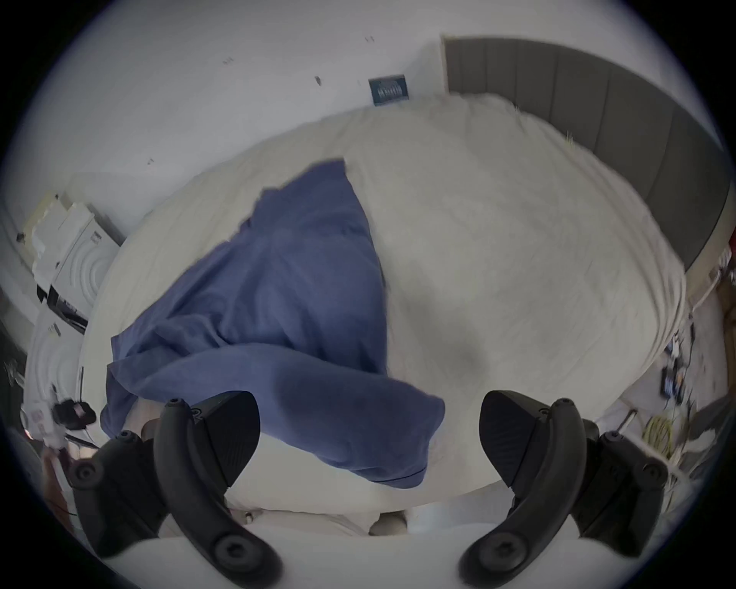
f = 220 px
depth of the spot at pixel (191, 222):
42.6 cm
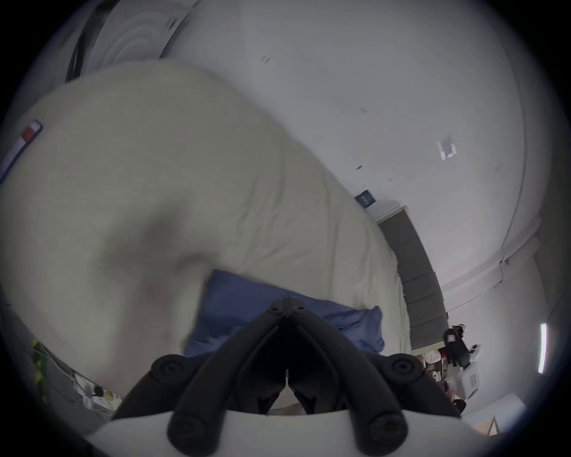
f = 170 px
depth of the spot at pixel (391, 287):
92.4 cm
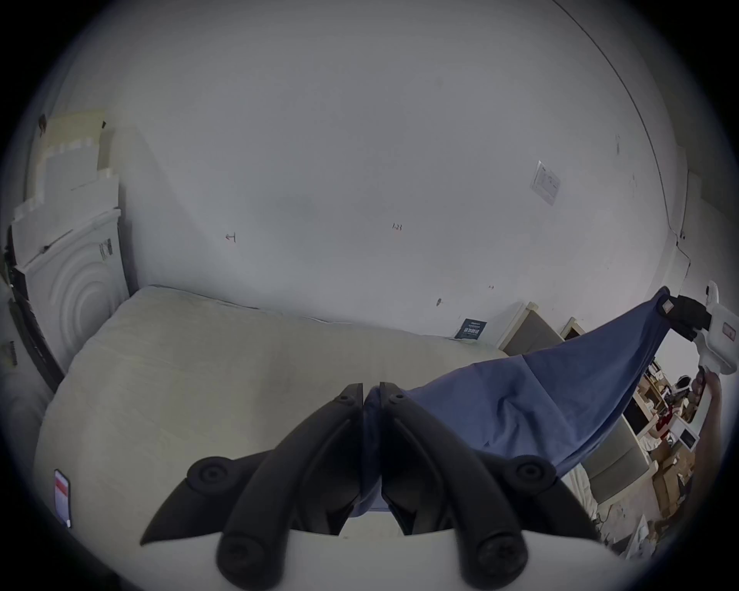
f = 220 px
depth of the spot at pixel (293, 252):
84.5 cm
